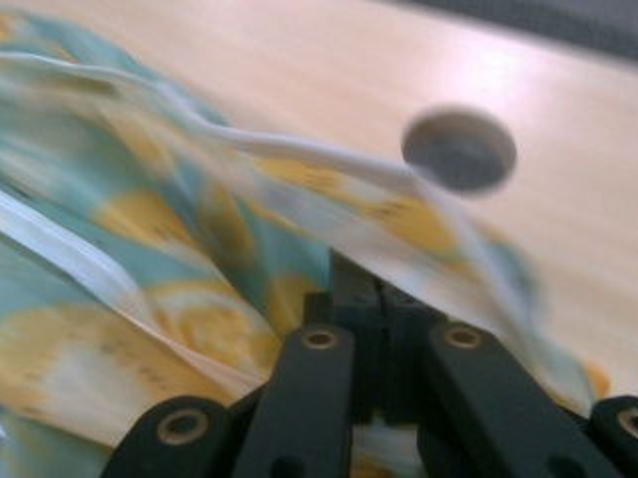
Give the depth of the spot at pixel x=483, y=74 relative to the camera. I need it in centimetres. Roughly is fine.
21 cm
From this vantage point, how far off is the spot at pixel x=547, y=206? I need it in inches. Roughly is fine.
7 in
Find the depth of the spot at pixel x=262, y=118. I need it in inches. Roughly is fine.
8 in
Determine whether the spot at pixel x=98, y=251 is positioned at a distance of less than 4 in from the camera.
no
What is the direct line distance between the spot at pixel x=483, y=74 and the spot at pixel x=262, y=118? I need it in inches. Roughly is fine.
4 in
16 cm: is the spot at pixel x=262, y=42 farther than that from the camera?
yes
